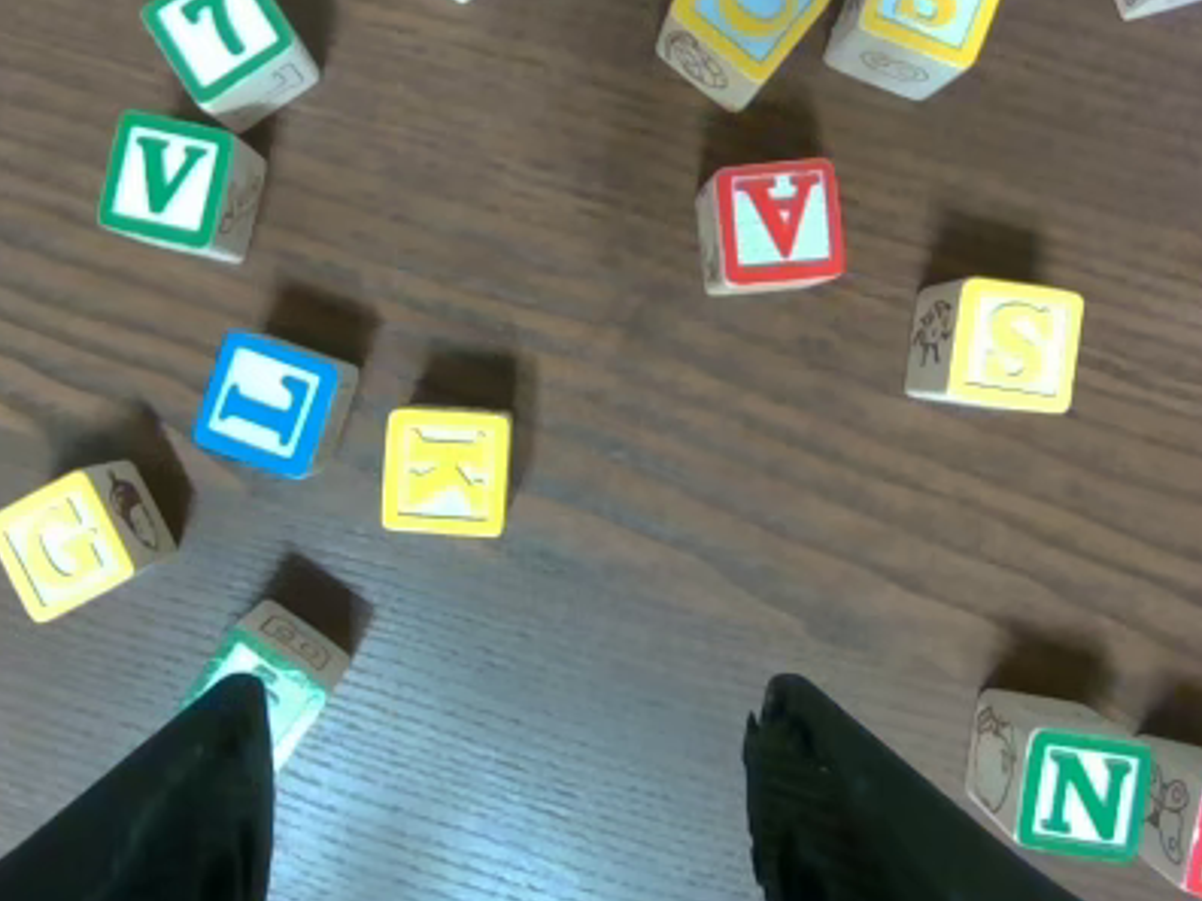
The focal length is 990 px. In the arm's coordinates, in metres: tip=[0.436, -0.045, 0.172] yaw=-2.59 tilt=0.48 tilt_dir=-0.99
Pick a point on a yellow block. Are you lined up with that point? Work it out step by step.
Yellow block: pixel (444, 477)
Where the gripper would land: (506, 533)
Offset right in the picture ≈ -0.015 m
Offset up in the picture ≈ 0.014 m
Picture right, in the arm's axes = (cos(yaw), sin(yaw)) = (cos(-2.59), sin(-2.59)) = (-0.852, -0.524)
Picture up, in the arm's axes = (-sin(yaw), cos(yaw)) = (0.524, -0.852)
Move = offset right · picture right + offset up · picture up = -0.015 · (-0.852, -0.524) + 0.014 · (0.524, -0.852) = (0.020, -0.004) m
Target = tip + move = (0.436, -0.045) + (0.020, -0.004) = (0.456, -0.049) m
Distance to move = √(0.020² + (-0.004)²) = 0.02040 m
Lined up (within 0.02 m)? 0.02040 ≥ 0.02, so no
